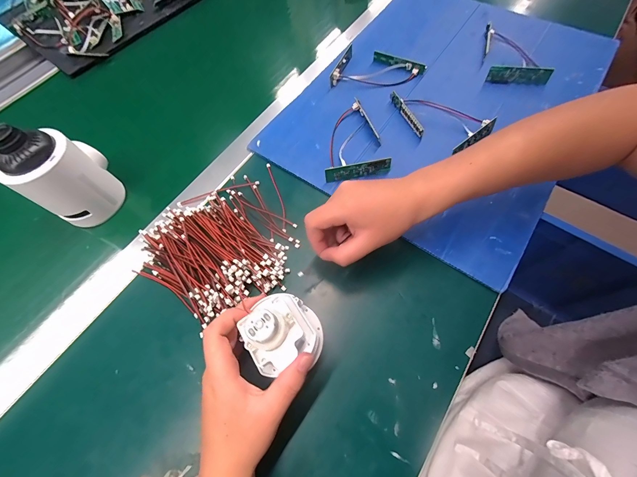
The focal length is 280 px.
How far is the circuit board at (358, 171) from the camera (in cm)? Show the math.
Endpoints: (325, 176), (390, 164)
Real size ≈ 8.3 cm
Size in pixels = √((390 - 325)² + (176 - 164)²) = 66 px
Distance = focal length × real size / size in pixels = 280 × 8.3 / 66 = 35.2 cm
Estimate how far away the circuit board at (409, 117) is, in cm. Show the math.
Endpoints: (391, 93), (423, 135)
Real size ≈ 7.3 cm
Size in pixels = √((423 - 391)² + (135 - 93)²) = 53 px
Distance = focal length × real size / size in pixels = 280 × 7.3 / 53 = 38.6 cm
